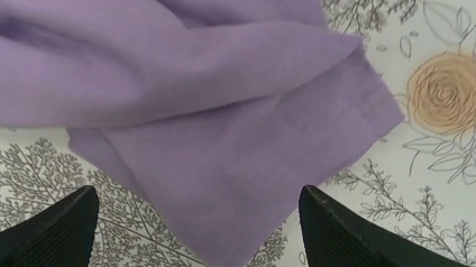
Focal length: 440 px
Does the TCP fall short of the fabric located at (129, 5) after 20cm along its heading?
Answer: no
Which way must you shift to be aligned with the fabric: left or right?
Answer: left
